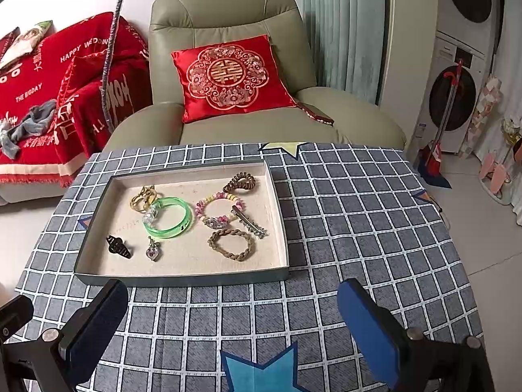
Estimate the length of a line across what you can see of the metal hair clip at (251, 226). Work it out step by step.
True size ≈ 5.8 cm
Opposite edges: (233, 211), (264, 236)
Apparent size = √((264 − 233)² + (236 − 211)²) = 40 px
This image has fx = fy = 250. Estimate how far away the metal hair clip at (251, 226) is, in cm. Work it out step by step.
Depth = focal length × true size ÷ apparent size = 250 × 5.8 ÷ 40 = 36.2 cm
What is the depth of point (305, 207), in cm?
38.5
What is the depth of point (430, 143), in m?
1.134
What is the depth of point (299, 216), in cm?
37.5
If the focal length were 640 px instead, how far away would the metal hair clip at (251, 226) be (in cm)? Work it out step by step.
Depth = focal length × true size ÷ apparent size = 640 × 5.8 ÷ 40 = 92.8 cm
